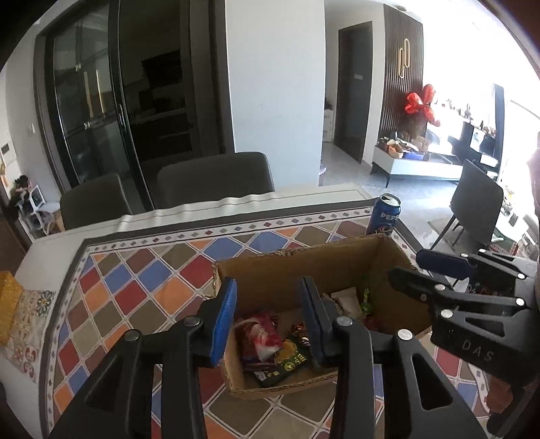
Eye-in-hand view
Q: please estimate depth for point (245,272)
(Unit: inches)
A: 9.6 inches.
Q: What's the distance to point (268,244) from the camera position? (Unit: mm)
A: 461 millimeters.
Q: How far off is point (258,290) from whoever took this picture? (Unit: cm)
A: 27.3 centimeters.
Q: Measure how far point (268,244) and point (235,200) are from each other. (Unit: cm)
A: 20.8 centimeters.
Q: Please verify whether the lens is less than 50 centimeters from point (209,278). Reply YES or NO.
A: YES.
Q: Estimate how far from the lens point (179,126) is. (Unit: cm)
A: 264.4 centimeters.
